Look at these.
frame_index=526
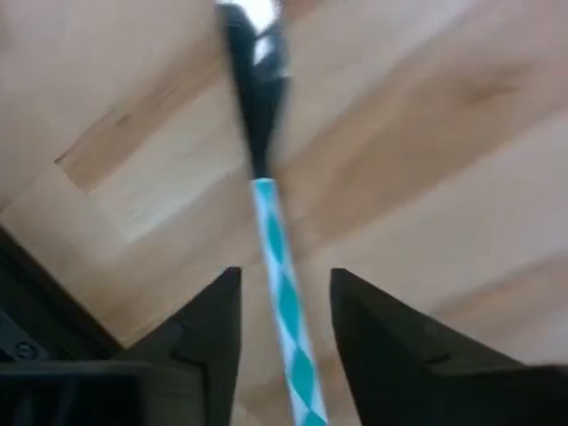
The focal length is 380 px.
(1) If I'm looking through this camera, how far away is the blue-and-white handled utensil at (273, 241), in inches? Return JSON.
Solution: {"result_in": 5.5}
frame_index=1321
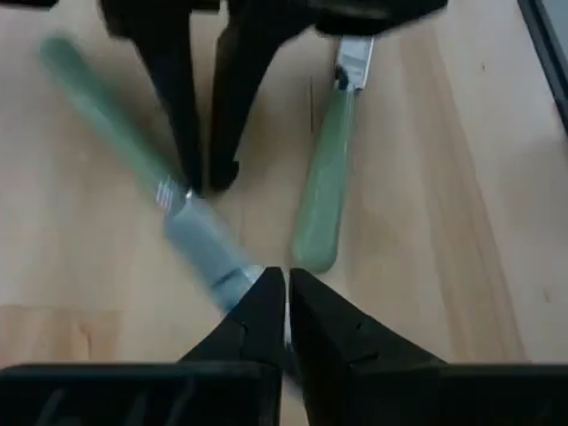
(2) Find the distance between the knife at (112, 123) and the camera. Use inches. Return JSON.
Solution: {"result_in": 6.5}
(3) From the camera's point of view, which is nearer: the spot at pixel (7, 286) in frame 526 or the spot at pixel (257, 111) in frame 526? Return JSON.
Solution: {"result": "spot at pixel (257, 111) in frame 526"}
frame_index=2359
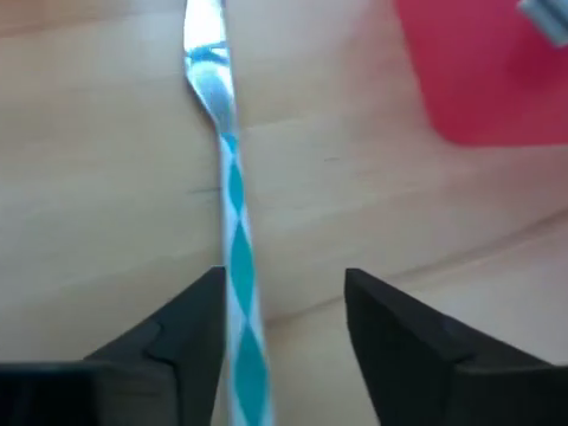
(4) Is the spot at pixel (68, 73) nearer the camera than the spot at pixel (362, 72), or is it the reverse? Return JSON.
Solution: {"result": "spot at pixel (68, 73)"}
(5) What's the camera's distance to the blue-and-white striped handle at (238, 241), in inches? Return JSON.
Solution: {"result_in": 5.6}
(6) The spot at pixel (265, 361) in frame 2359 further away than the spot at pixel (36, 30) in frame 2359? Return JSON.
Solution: {"result": false}
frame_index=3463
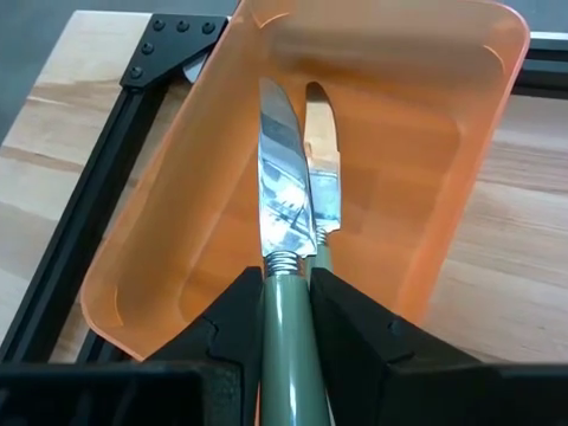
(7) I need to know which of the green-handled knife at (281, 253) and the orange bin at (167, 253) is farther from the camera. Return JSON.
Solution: {"result": "orange bin"}
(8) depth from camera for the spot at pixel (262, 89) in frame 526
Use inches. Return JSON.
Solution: {"result_in": 4.8}
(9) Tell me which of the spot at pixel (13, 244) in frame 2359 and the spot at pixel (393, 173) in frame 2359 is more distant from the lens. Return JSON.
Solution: {"result": "spot at pixel (393, 173) in frame 2359"}
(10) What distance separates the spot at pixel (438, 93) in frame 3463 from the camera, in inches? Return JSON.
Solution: {"result_in": 8.3}
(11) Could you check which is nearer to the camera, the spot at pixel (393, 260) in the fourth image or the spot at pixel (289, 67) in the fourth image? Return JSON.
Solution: {"result": "spot at pixel (393, 260) in the fourth image"}
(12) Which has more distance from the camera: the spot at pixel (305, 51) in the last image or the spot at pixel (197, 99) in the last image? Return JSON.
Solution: {"result": "spot at pixel (305, 51) in the last image"}
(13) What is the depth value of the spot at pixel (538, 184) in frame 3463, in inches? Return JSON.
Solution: {"result_in": 7.7}
